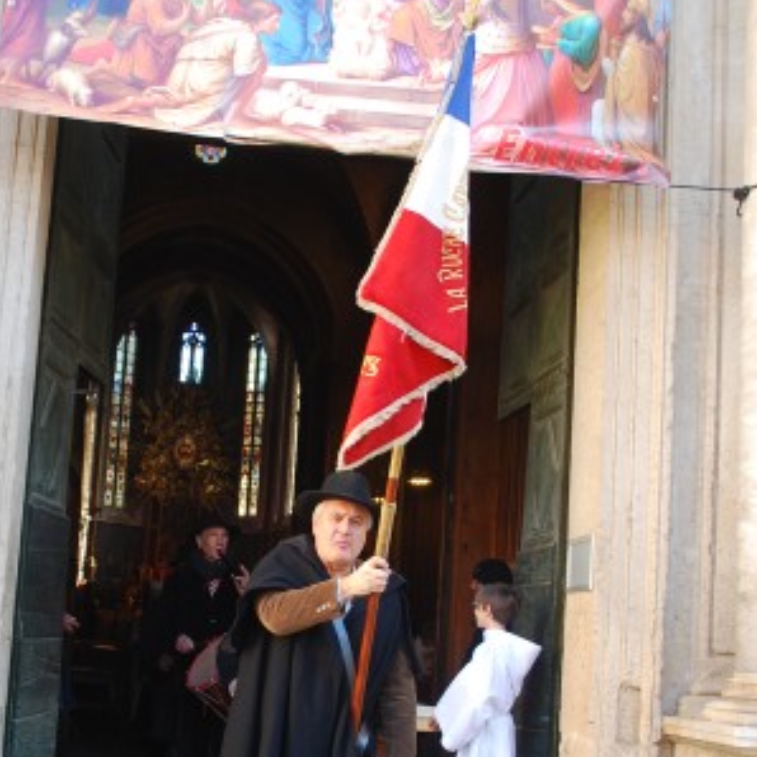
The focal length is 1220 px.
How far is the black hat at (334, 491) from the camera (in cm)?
413.0
